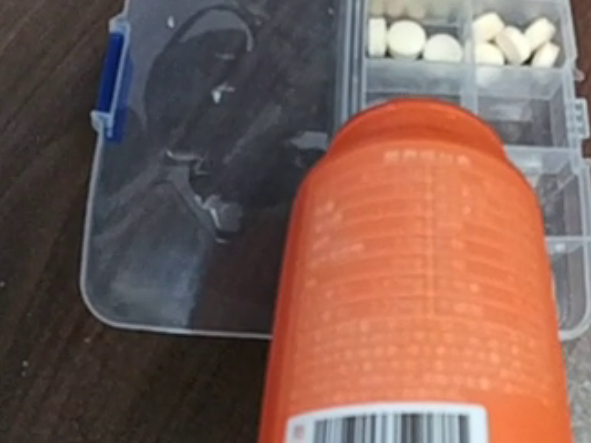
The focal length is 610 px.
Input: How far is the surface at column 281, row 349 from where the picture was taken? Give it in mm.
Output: 95
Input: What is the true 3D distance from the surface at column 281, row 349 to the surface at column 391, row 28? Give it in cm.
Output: 12.0
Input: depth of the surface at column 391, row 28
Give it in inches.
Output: 7.1
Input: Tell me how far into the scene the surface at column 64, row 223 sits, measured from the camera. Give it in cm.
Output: 18.3
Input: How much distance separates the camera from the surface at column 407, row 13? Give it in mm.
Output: 180
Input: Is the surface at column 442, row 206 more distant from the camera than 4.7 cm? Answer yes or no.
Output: Yes.
